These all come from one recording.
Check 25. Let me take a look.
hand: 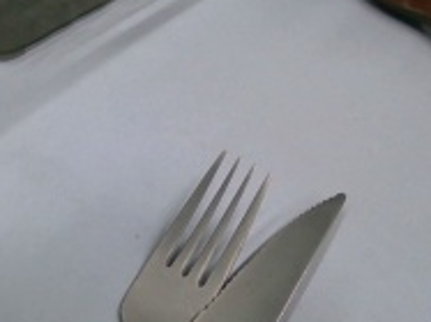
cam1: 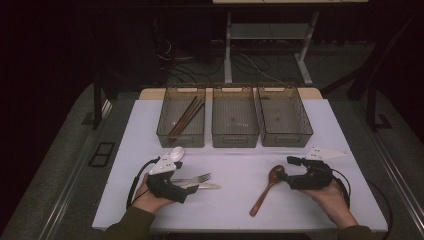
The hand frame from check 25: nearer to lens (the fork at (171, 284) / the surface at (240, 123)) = The fork at (171, 284)
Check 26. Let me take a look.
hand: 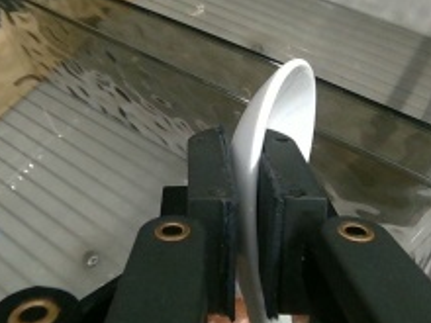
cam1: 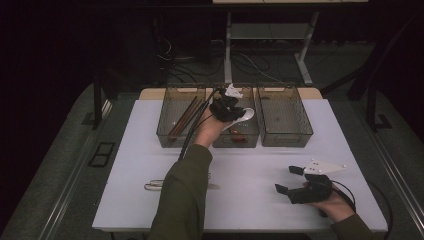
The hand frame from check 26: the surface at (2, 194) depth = 23 centimetres
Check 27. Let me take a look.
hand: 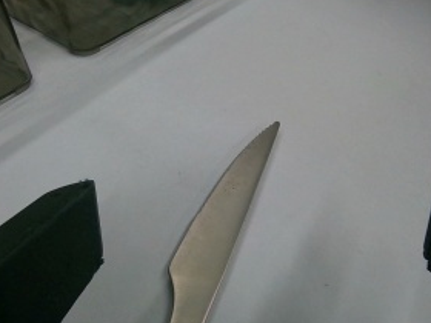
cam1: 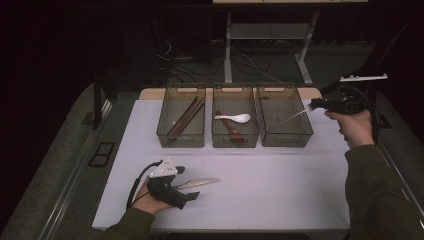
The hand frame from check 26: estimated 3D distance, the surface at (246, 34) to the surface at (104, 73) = 12 centimetres
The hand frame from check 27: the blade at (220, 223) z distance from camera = 14 centimetres
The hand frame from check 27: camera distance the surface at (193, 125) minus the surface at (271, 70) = -4 centimetres
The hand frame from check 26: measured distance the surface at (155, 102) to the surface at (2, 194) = 10 centimetres
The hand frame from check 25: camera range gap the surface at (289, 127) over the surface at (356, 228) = 3 centimetres
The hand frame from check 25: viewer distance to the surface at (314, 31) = 27 centimetres
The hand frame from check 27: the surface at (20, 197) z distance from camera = 14 centimetres
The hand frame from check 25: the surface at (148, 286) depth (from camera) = 14 centimetres
